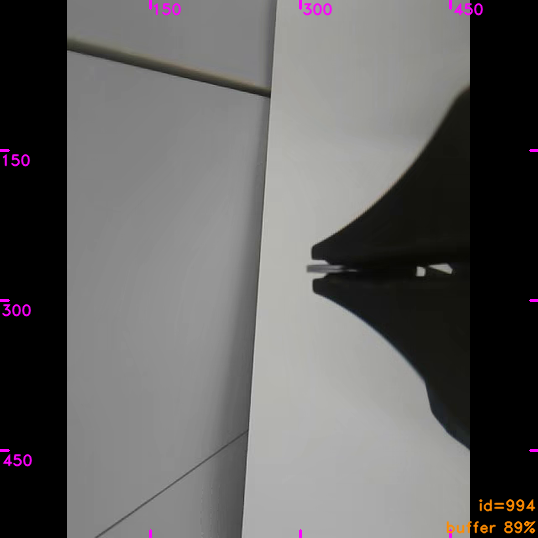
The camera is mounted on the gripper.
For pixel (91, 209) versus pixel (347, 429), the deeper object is pixel (347, 429).
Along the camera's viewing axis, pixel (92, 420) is 0.349 meters out.
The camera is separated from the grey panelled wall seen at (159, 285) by 0.364 meters.
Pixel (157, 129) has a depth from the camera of 0.318 meters.
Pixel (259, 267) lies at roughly 0.468 meters from the camera.
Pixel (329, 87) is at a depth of 0.343 meters.
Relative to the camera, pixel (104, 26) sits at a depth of 0.267 meters.
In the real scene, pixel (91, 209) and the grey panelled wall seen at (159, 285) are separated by 0.095 meters, point to point.
